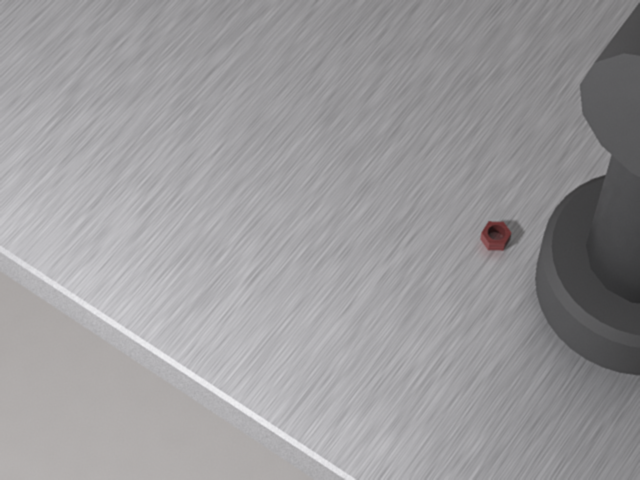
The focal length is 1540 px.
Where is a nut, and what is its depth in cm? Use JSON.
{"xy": [498, 229], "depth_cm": 75.7}
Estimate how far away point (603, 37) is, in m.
0.822
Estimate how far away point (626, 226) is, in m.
0.655
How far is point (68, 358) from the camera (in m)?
1.531
